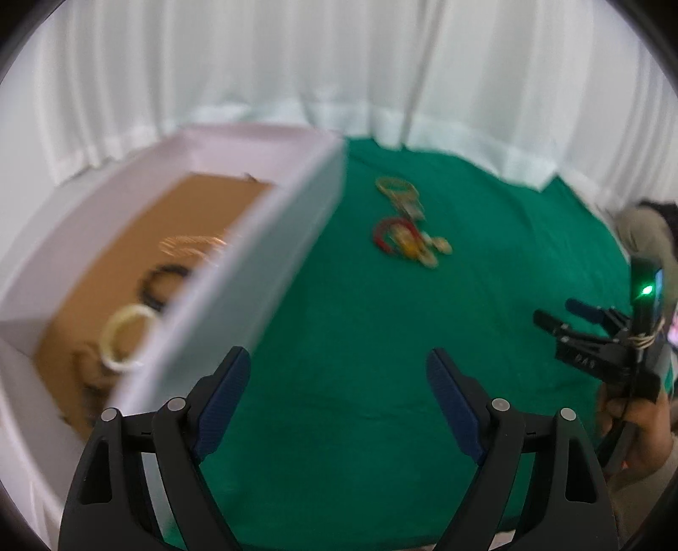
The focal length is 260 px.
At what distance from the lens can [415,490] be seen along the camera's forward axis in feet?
0.51

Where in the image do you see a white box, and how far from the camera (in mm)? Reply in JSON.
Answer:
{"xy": [271, 237], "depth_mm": 206}

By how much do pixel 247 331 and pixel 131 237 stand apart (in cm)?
26.6

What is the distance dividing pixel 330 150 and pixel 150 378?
279 millimetres

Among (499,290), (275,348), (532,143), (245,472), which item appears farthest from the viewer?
(532,143)

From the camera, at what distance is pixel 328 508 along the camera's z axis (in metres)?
0.15

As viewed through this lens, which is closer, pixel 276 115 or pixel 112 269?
pixel 112 269

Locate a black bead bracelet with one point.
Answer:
(163, 284)

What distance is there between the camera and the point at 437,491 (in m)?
0.15

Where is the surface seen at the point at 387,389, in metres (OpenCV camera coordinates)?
(0.043, 0.090, 0.209)

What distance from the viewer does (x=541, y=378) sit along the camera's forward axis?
0.692 ft

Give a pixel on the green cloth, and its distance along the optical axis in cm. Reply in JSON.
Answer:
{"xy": [381, 339], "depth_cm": 23.7}

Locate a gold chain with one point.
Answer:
[195, 246]

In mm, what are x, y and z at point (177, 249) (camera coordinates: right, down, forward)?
(-200, -44, 285)

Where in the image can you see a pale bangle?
(125,336)

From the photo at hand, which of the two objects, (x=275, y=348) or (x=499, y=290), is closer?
(x=275, y=348)

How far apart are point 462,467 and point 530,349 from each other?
0.16 metres

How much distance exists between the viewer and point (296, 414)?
0.630 ft

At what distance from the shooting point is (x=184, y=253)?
28.2 cm

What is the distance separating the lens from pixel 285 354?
0.22 metres

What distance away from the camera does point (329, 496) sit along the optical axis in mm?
153

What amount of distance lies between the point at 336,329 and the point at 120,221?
1.209ft
